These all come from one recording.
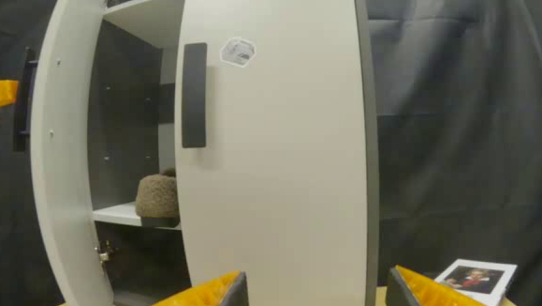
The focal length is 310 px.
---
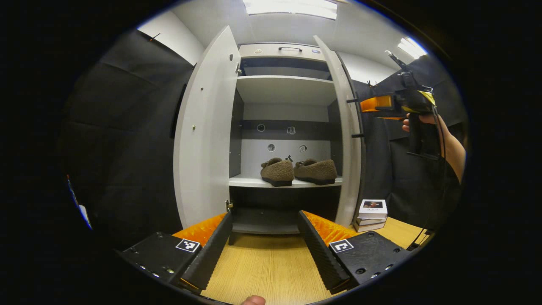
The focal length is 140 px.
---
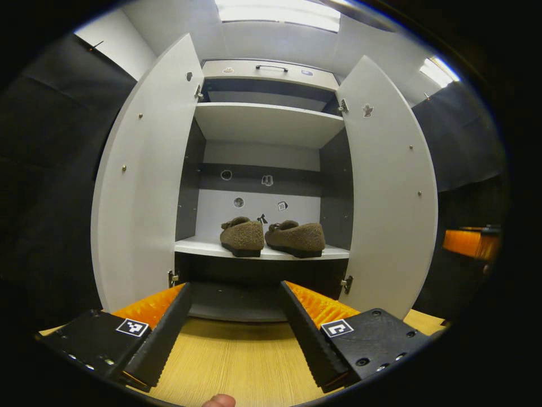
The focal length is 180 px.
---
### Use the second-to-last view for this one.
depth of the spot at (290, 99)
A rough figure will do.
65 centimeters.

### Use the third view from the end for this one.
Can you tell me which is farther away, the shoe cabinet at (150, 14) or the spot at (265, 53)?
The shoe cabinet at (150, 14).

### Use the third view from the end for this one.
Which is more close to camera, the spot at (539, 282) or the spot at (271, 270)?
The spot at (271, 270).

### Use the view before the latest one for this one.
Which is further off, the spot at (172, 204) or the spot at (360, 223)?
The spot at (172, 204).

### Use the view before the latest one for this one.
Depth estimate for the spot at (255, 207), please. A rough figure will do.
69 centimeters.

